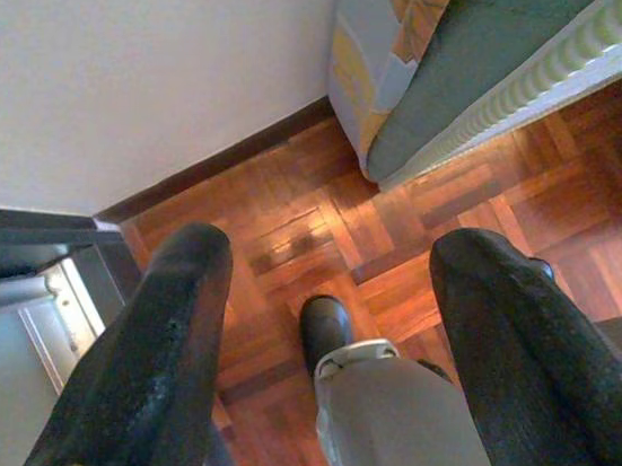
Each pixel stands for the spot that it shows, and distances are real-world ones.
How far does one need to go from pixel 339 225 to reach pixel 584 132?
0.419 m

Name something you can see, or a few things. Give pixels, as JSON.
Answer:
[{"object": "dark skirting", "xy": [217, 161]}]

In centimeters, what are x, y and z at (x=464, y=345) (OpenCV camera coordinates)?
(3.0, 2.2, 9.1)

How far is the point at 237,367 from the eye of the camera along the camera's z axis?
2.331ft

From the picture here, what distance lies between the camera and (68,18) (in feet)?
0.850

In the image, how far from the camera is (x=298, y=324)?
0.715 metres

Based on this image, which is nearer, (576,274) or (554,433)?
(554,433)

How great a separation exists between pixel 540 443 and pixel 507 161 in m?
0.728

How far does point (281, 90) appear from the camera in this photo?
1.600 feet

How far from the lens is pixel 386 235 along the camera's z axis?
71.8 cm

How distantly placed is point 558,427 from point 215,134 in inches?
19.83

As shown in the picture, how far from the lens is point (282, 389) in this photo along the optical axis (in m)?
0.710

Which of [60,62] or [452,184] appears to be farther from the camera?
[452,184]

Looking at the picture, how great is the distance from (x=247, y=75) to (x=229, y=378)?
18.47 inches

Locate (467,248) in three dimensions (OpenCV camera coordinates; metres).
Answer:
(0.032, 0.003, 0.093)

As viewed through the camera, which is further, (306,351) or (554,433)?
(306,351)

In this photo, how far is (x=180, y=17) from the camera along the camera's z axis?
0.312 meters

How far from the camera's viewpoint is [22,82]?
29.1 cm
